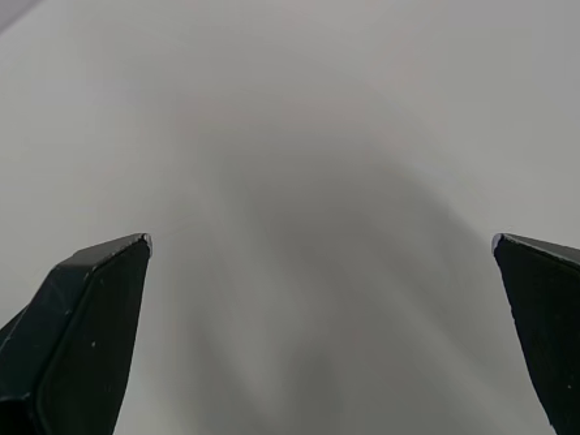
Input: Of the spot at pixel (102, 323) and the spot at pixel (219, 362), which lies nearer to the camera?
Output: The spot at pixel (102, 323)
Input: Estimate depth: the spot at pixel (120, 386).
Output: 8.3 centimetres
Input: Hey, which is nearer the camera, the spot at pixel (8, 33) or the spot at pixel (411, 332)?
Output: The spot at pixel (411, 332)
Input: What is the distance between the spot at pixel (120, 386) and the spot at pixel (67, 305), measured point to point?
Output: 2.2 centimetres
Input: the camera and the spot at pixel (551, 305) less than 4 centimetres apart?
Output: No
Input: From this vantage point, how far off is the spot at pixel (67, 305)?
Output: 6.7 centimetres
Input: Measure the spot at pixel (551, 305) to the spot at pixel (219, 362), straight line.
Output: 9.4 centimetres
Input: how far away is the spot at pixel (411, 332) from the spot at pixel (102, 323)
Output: 8.5 centimetres
